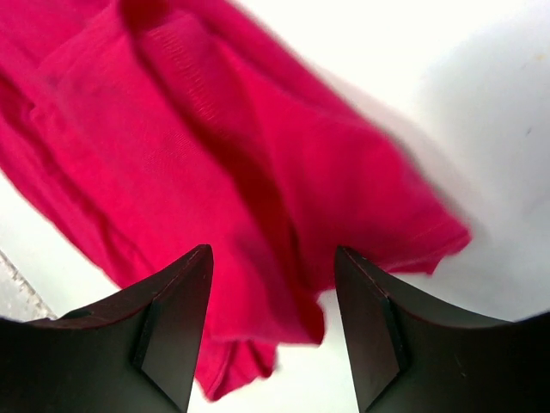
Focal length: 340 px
lens-to-point at (347, 284) distance - 11.9 centimeters
lens-to-point at (421, 40) distance - 12.7 centimeters
3D distance between the point at (421, 40) and the point at (133, 399) - 14.6 centimeters
